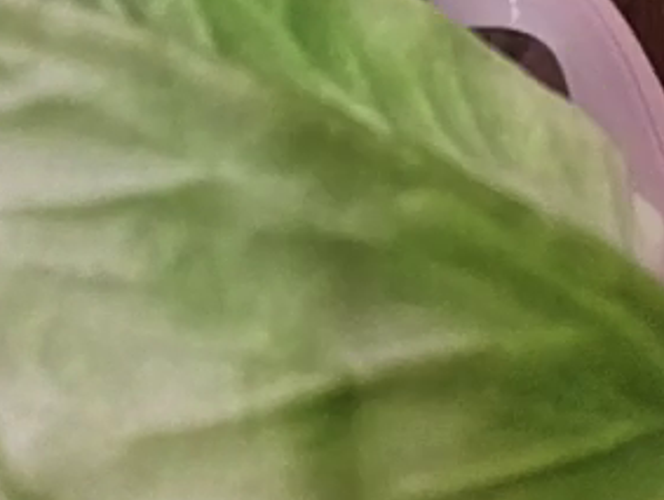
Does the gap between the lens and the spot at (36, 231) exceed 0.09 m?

no

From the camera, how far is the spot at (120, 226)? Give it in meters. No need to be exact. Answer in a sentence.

The camera is 0.06 m from the spot at (120, 226).

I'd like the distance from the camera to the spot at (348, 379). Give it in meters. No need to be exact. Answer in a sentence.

The depth is 0.06 m.

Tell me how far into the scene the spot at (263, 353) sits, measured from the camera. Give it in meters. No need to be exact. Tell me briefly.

Maybe 0.06 m.

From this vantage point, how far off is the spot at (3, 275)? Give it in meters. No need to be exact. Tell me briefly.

Estimated at 0.06 m.

